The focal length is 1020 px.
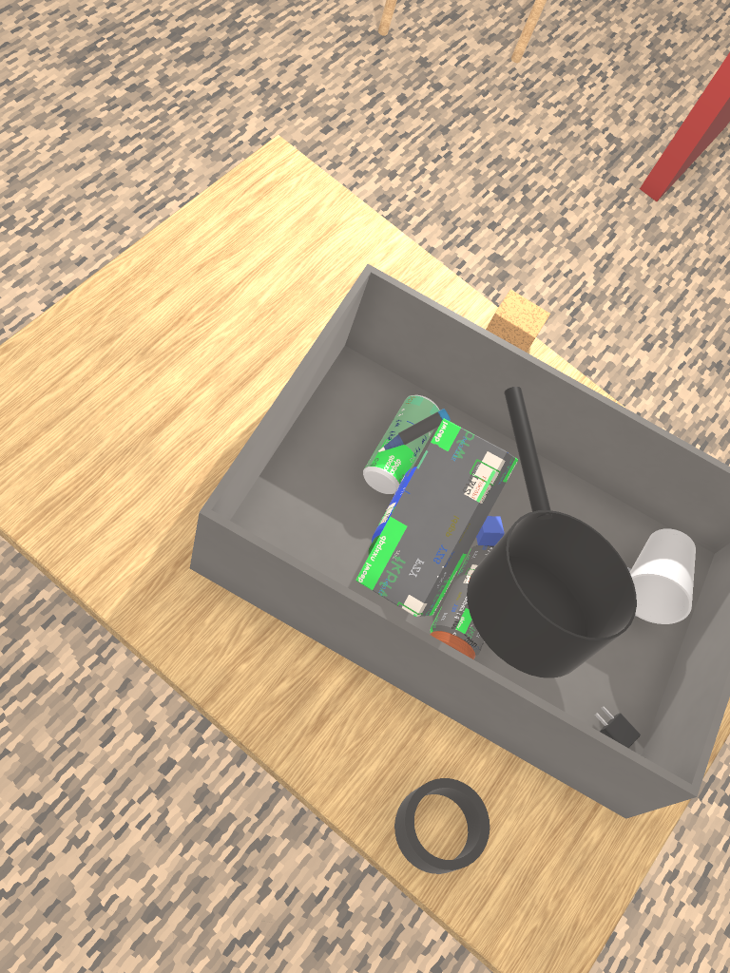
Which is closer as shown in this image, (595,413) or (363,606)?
(363,606)

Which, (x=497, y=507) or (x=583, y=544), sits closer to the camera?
(x=583, y=544)

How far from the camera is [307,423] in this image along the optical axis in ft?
4.42

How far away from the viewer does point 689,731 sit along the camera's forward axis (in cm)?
115.1

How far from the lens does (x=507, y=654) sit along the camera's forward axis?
1.14m

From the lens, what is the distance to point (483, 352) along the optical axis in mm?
1288

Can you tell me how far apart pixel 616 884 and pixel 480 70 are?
7.466 ft

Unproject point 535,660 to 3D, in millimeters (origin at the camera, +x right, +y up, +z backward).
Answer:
(189, -193, -1134)

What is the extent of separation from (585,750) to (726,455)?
1497 millimetres

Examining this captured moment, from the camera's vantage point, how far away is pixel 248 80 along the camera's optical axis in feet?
8.55

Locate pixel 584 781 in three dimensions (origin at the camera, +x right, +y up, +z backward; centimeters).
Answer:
(25.3, -34.1, -118.3)

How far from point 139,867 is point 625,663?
970 mm

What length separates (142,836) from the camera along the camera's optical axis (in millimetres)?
1797

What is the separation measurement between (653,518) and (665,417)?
1.10 metres

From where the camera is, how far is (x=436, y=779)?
1.14 m

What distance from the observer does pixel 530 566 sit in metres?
1.25

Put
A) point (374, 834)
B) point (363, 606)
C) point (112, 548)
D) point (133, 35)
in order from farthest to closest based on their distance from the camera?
point (133, 35) → point (112, 548) → point (374, 834) → point (363, 606)
